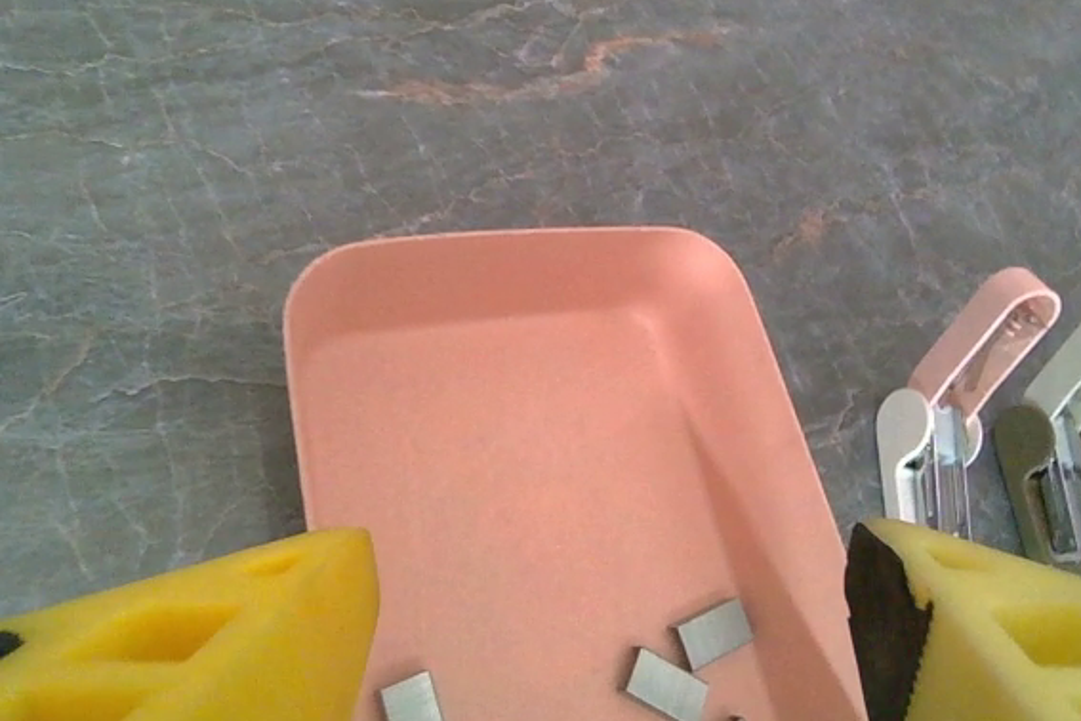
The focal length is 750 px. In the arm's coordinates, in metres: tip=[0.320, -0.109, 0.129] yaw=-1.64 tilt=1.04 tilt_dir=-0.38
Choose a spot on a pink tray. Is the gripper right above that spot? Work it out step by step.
Pink tray: pixel (496, 378)
Spot straight below the gripper: (398, 630)
Gap right in the image ≈ 0.020 m
Gap up in the image ≈ 0.070 m
Image right, in the arm's axes = (cos(yaw), sin(yaw)) = (cos(-1.64), sin(-1.64)) = (-0.069, -0.998)
Image up, in the arm's axes = (-sin(yaw), cos(yaw)) = (0.998, -0.069)
Move = gap right × image right + gap up × image up = 0.020 × (-0.069, -0.998) + 0.070 × (0.998, -0.069) = (0.068, -0.025) m
Goal = tip + move = (0.320, -0.109) + (0.068, -0.025) = (0.388, -0.134) m
Length of the move = √(0.068² + (-0.025)²) = 0.072 m
Lined up (within 0.02 m)? 0.072 ≥ 0.02, so no
